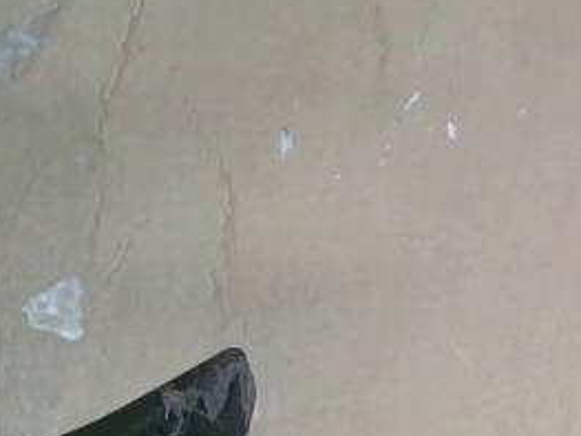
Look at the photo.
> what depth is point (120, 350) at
Looks like 11.6 inches.
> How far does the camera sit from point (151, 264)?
It's roughly 11.7 inches from the lens.
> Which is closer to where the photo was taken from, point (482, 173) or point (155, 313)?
Point (155, 313) is the nearer one.
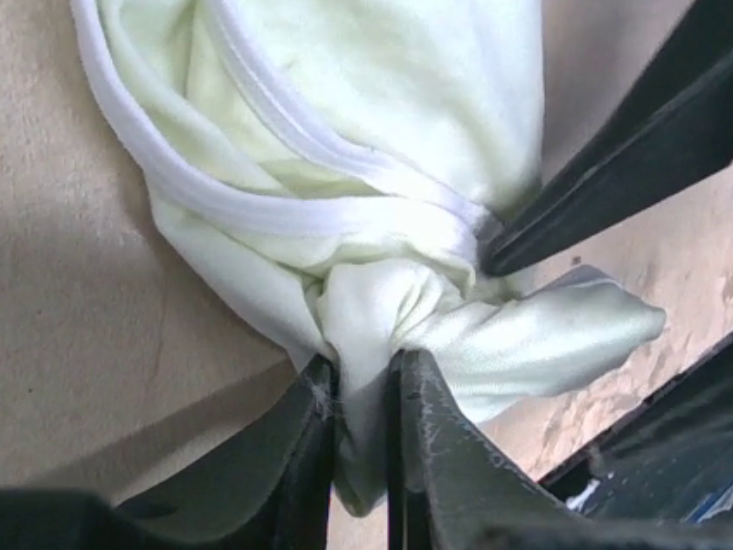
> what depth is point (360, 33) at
Looks like 5.4 inches.
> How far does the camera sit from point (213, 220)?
It's roughly 5.1 inches from the lens.
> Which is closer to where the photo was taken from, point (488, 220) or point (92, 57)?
Point (92, 57) is the nearer one.
